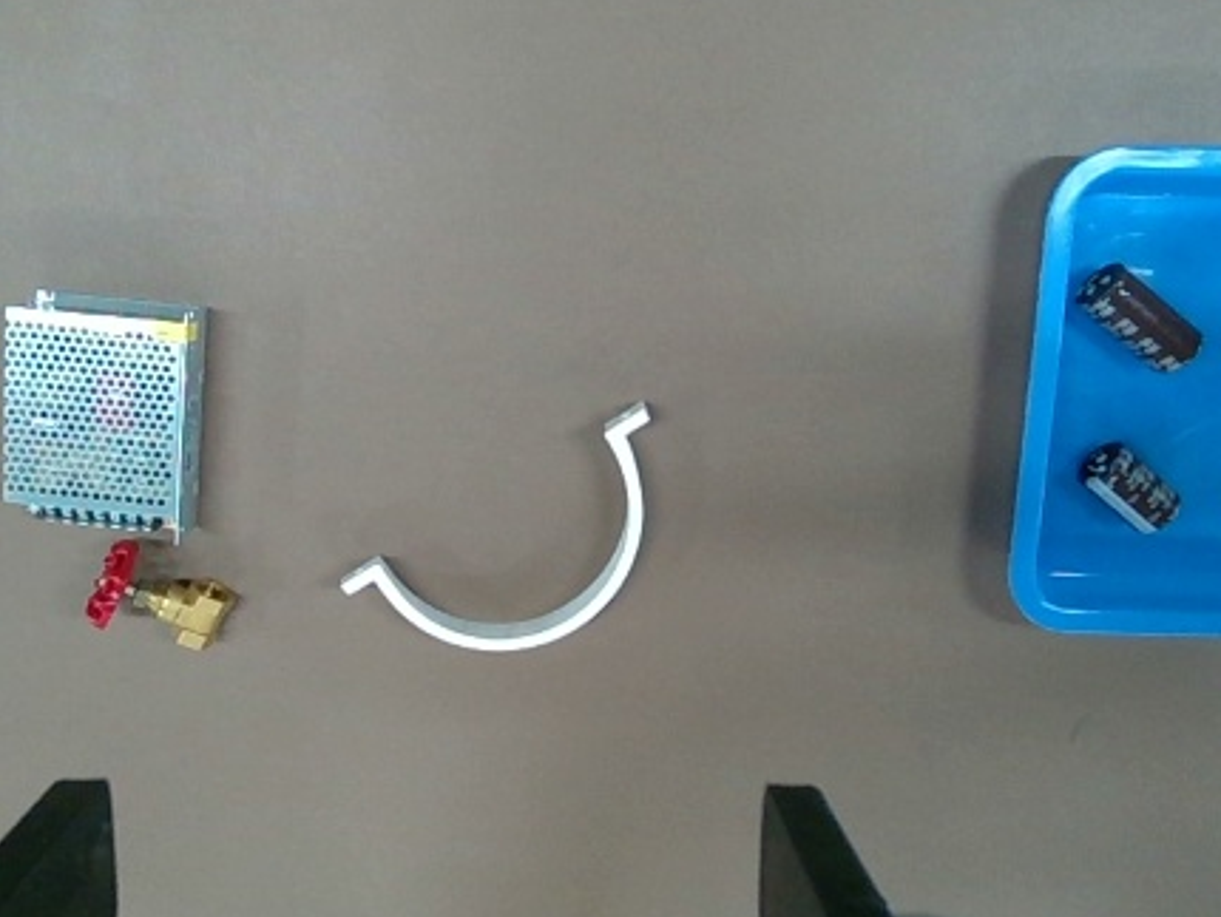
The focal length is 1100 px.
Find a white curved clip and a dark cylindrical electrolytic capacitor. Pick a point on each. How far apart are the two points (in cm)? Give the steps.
White curved clip: pixel (501, 637), depth ~ 63.4 cm
Dark cylindrical electrolytic capacitor: pixel (1111, 296), depth ~ 56.9 cm
Offset in the image plane ~ 37.0 cm
Depth offset = 63.4 - 56.9 = 6.5 cm
Total distance = sqrt(offset in the image plane**2 + depth offset**2) = sqrt(37.0**2 + 6.5**2) = 37.6 cm
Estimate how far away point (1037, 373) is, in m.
0.58
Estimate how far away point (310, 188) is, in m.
0.61
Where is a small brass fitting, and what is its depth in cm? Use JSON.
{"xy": [191, 603], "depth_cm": 63.1}
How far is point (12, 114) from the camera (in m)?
0.60
